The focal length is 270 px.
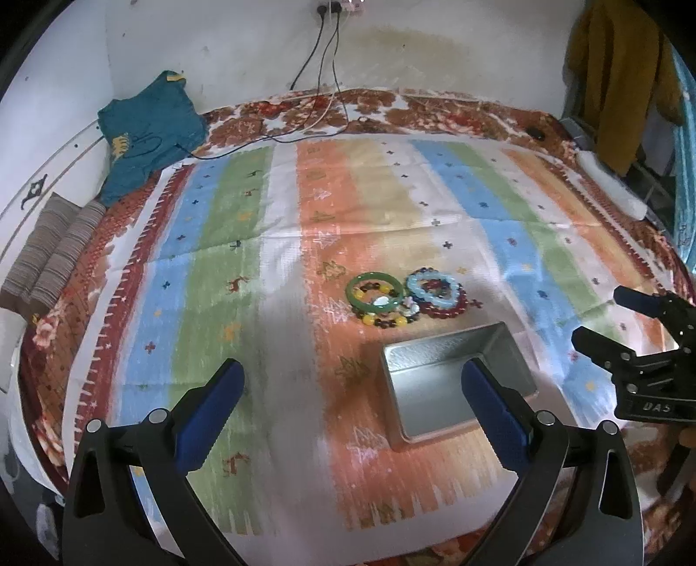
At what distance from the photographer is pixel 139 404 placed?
22.8 cm

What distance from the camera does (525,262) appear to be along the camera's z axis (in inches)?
15.66

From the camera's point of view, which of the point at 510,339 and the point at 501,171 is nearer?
the point at 510,339

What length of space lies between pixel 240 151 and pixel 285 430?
690 millimetres

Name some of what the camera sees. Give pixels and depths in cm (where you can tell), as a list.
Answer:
- mustard cloth [618, 73]
- teal garment [148, 130]: 57.8 cm
- dark red bead bracelet [449, 311]
- green bangle [376, 291]
- stained white wall [243, 48]
- yellow-and-brown bead bracelet [383, 322]

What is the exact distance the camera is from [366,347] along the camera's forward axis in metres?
0.306

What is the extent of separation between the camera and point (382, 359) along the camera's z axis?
9.06 inches

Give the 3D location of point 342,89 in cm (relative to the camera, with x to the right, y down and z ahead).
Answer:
(-3.8, -75.0, 81.7)

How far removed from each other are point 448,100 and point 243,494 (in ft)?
4.085

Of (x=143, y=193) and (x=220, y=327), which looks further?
(x=143, y=193)

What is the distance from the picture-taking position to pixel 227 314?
0.323 m

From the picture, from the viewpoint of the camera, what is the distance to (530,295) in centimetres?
35.4

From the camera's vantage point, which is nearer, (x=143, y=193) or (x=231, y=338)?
(x=231, y=338)

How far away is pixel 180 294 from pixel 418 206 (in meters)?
0.432

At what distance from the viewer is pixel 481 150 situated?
68.3 cm

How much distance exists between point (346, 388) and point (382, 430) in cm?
5.9

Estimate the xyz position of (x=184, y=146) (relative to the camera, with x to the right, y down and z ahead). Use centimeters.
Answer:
(-53.2, -44.3, 63.4)

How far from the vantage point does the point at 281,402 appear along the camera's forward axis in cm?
25.4
